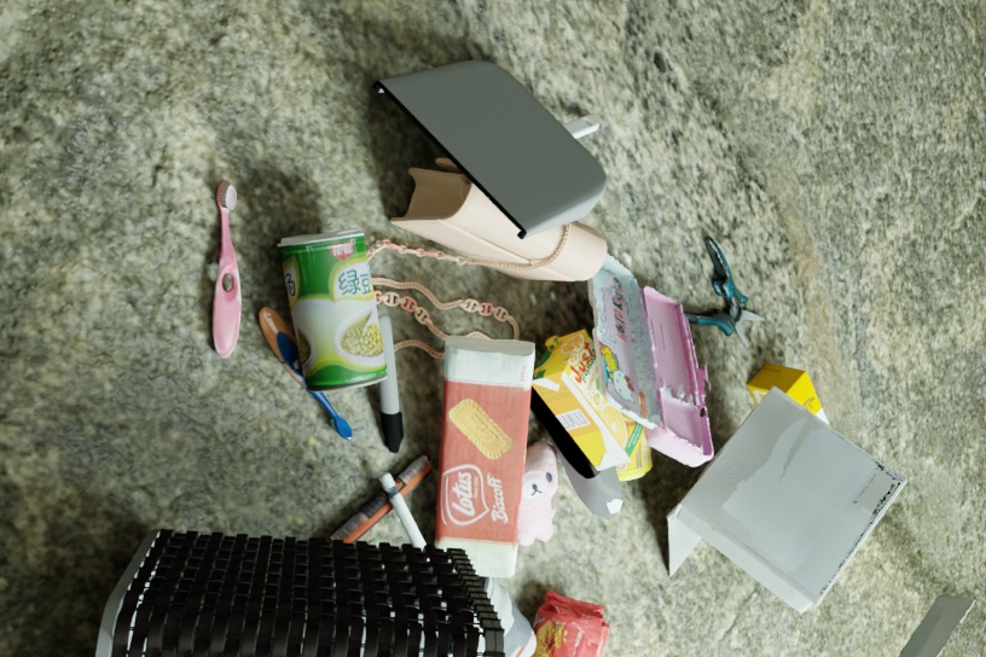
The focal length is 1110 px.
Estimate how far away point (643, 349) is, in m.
1.030
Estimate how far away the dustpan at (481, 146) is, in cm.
93.4
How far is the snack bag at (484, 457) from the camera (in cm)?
98.2
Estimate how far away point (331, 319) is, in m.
0.845
